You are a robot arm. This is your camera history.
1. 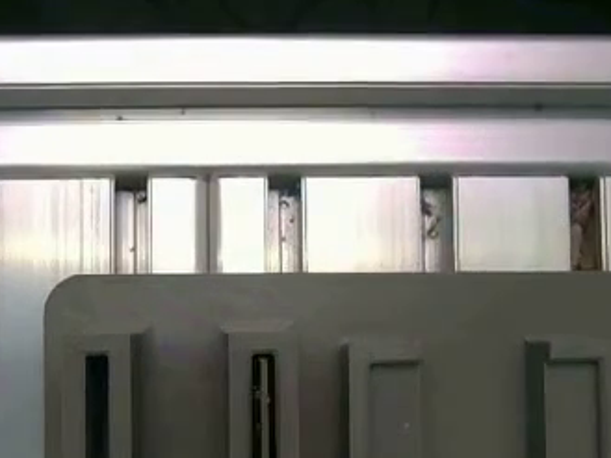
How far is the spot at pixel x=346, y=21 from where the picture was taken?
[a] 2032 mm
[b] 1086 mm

b

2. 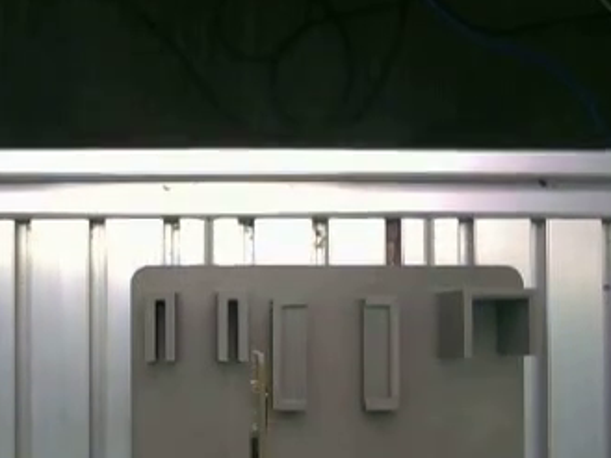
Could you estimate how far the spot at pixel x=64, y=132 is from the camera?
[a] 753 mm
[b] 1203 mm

b

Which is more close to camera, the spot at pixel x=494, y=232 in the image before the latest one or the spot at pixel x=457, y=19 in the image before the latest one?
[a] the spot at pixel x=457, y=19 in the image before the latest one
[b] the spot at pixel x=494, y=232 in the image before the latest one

b

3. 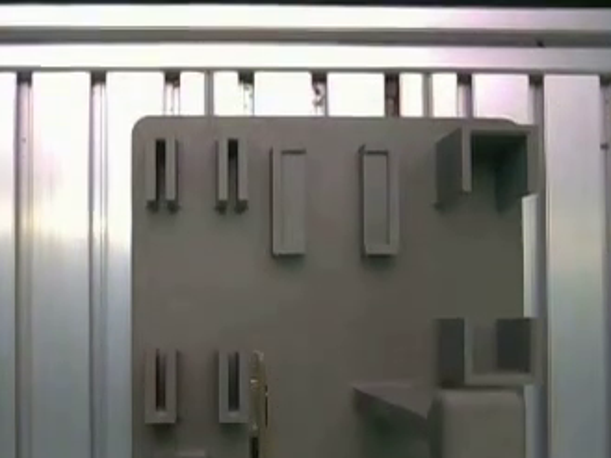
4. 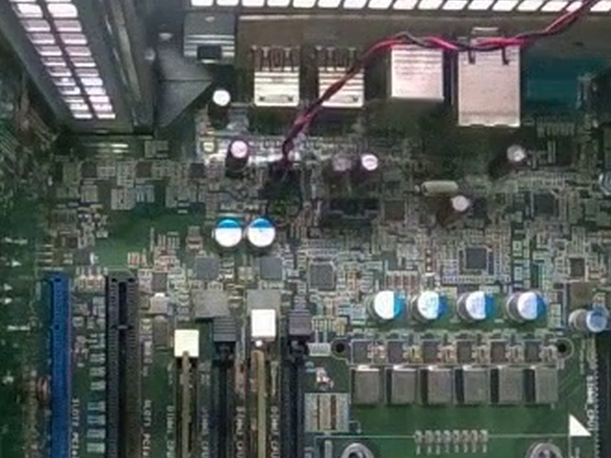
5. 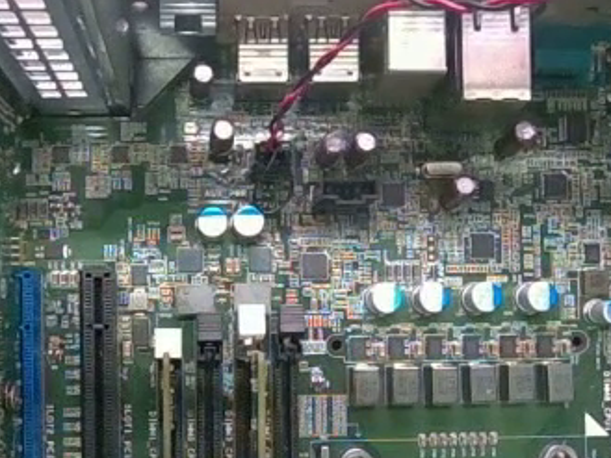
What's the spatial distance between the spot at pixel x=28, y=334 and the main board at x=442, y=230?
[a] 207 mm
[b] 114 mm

b

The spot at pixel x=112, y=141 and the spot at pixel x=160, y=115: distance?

15 mm

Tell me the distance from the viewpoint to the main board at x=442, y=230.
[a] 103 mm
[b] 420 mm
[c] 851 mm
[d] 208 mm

d

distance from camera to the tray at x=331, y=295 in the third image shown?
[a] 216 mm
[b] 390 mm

b

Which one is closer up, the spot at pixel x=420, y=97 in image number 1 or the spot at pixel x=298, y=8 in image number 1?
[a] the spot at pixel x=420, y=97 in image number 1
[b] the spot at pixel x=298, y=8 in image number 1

a

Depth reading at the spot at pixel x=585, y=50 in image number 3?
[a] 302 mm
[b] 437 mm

b

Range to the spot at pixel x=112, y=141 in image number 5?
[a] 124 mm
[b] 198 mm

b

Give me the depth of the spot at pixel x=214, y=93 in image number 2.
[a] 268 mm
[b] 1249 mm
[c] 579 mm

b

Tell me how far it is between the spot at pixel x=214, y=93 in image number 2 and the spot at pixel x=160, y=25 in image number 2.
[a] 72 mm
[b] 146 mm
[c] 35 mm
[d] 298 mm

b

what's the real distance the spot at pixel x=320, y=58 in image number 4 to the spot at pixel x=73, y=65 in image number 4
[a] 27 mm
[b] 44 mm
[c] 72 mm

c

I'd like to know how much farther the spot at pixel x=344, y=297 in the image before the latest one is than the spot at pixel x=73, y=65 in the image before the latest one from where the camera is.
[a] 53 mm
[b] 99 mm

a

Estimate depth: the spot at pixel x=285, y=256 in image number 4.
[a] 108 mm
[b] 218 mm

b

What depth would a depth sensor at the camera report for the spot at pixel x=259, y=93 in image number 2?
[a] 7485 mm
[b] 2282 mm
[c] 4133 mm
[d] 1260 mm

d

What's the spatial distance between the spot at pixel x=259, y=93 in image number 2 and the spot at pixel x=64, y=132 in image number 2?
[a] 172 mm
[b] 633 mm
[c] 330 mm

c

